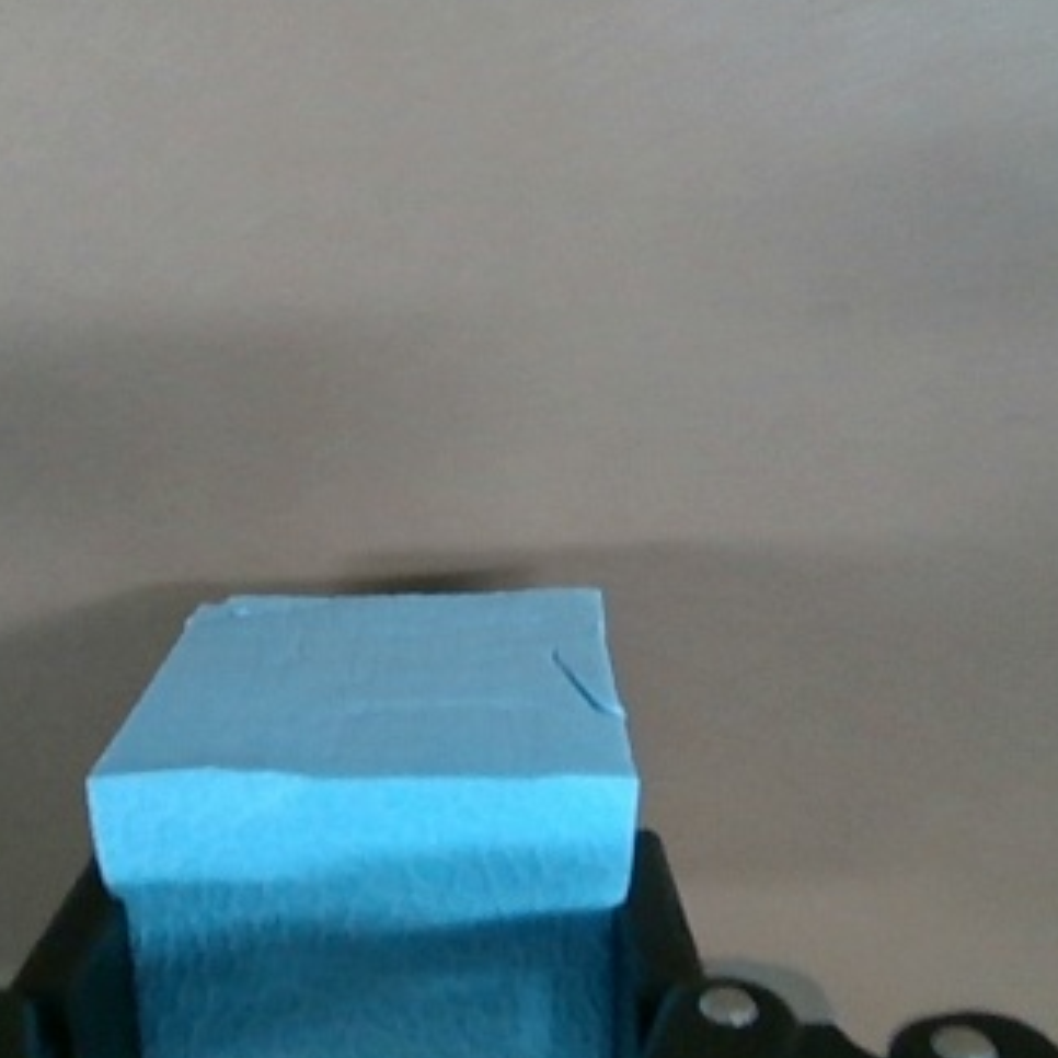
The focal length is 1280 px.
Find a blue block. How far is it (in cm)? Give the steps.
Location: (366, 803)
Endpoints: (126, 901), (619, 901)
Span in the image = 619 - 126 = 493 px
True span ≈ 5.4 cm
Distance = focal length * true span / span in the image = 1280 * 5.4 / 493 = 14.0 cm
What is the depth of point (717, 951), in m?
0.24
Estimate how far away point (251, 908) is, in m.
0.14
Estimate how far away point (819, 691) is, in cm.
22.7
